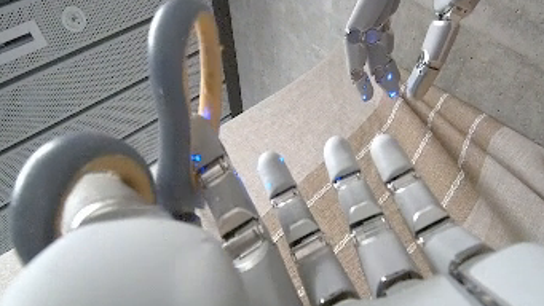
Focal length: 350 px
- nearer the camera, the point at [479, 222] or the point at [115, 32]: the point at [479, 222]
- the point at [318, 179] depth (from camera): 2.6 ft
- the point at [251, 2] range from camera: 5.0 ft
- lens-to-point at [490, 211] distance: 2.4 ft
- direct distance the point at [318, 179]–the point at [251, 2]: 3.1 ft
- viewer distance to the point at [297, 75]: 4.9 ft
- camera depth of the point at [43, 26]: 4.1 ft
